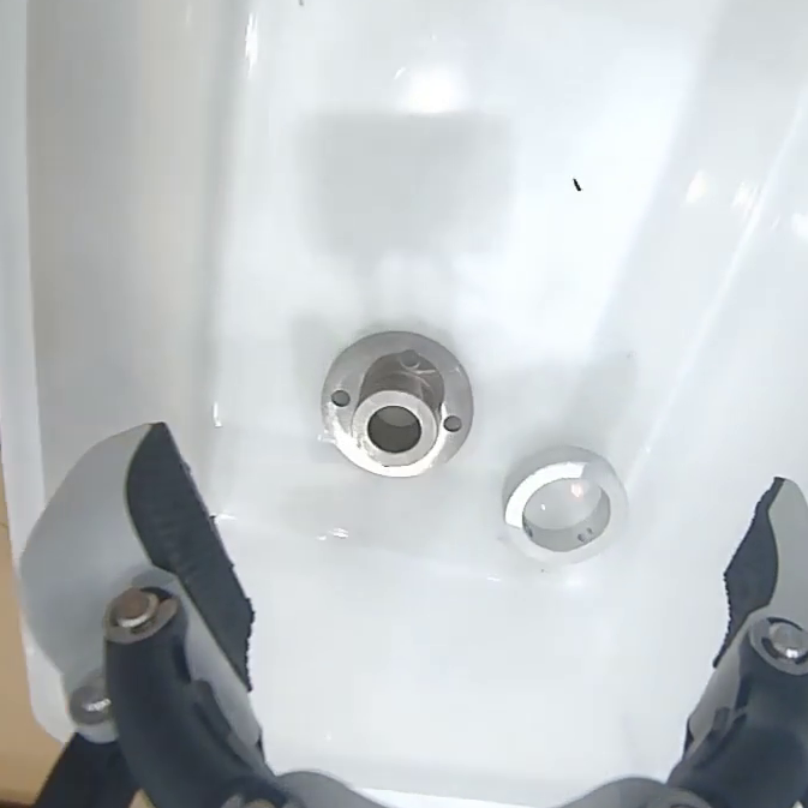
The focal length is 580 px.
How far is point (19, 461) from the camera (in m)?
0.13
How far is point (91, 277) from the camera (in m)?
0.19
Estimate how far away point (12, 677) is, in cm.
28.0
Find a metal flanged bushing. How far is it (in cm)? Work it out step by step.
Location: (394, 393)
Edge pixels: (322, 404), (472, 404)
Size in pixels = 472 − 322 = 150 px
Physical size ≈ 5.5 cm
Distance = focal length × physical size / size in pixels = 580 × 5.5 / 150 = 21.3 cm
